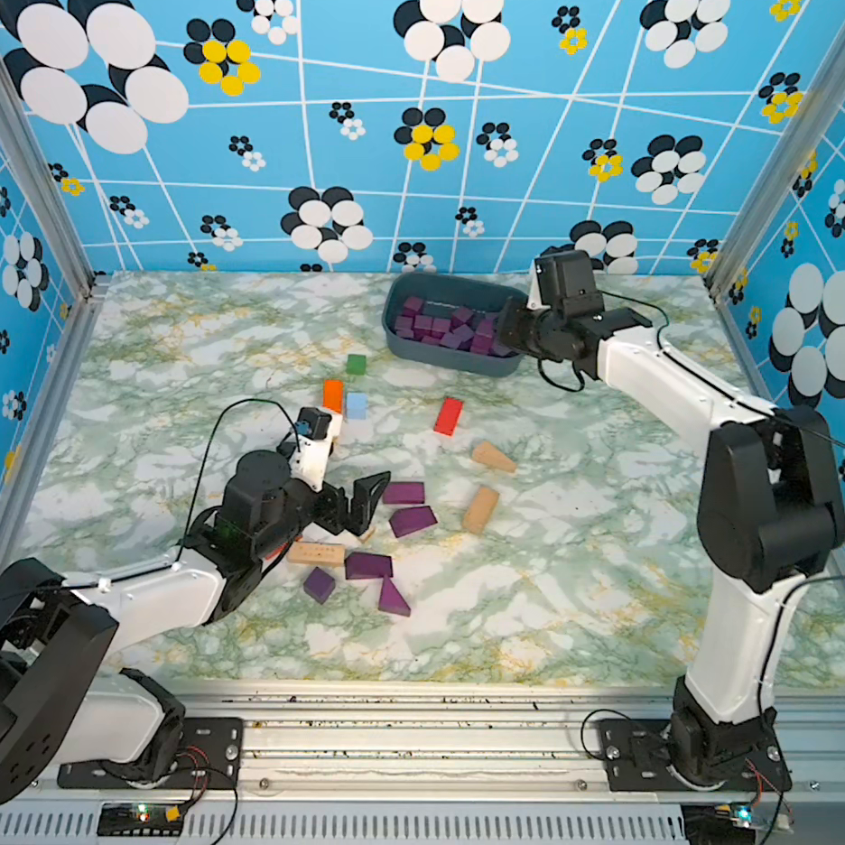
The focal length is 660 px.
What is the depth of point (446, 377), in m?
1.099
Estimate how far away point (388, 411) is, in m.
1.056
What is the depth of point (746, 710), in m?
0.628
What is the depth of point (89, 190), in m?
1.124
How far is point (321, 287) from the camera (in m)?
1.228
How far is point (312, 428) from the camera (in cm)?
74.9
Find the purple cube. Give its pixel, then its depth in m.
(320, 586), 0.863 m
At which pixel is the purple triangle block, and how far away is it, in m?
(392, 600), 0.845 m
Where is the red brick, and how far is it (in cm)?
(450, 409), 104.9 cm
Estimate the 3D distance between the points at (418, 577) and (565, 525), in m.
0.221
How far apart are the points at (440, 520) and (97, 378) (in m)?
0.600
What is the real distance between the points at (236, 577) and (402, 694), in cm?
30.6
